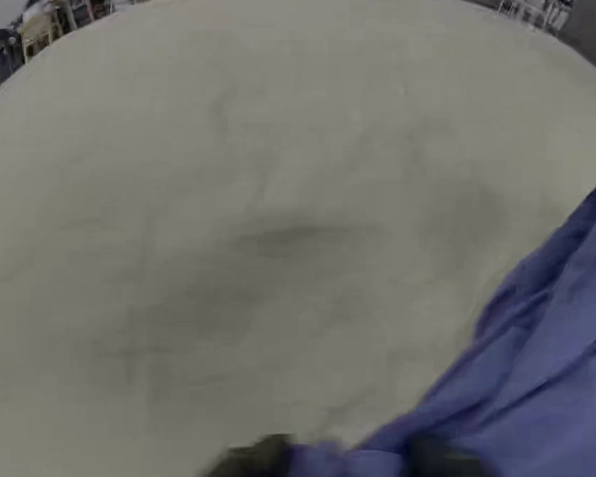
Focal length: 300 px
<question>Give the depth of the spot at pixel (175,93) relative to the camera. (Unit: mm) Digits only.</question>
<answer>257</answer>
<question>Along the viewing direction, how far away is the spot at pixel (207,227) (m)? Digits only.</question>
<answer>0.160</answer>
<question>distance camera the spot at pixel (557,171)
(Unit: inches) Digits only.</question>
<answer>7.9</answer>
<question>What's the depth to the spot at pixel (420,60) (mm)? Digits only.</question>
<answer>302</answer>
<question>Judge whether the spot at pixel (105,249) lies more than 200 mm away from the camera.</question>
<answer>nope</answer>
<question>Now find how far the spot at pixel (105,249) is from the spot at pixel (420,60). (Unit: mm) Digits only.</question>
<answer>355</answer>
